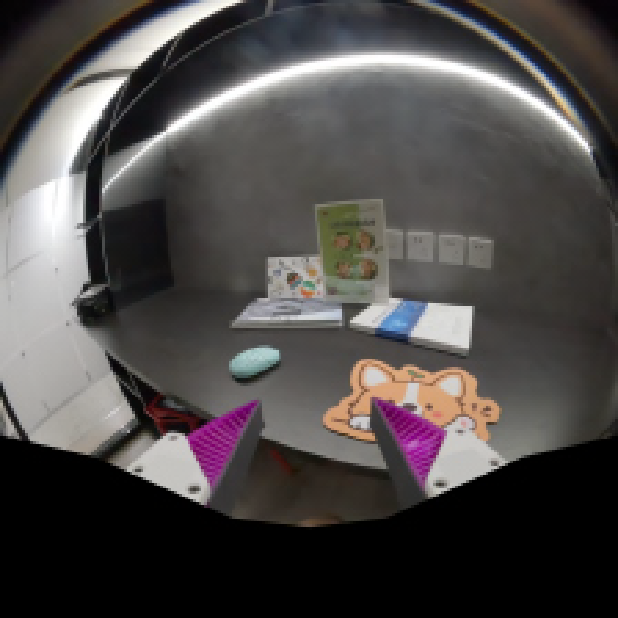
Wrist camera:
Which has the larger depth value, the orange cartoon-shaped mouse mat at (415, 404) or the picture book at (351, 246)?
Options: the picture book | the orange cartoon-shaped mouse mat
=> the picture book
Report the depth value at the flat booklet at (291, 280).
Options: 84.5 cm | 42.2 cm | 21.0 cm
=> 84.5 cm
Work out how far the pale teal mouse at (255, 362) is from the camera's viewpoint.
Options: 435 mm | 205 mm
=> 435 mm
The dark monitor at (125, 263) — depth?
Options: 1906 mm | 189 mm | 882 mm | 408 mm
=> 882 mm
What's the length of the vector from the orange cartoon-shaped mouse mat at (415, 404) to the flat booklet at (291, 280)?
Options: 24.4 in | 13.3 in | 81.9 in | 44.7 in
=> 24.4 in
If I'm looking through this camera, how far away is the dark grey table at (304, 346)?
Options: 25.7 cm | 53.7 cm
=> 53.7 cm
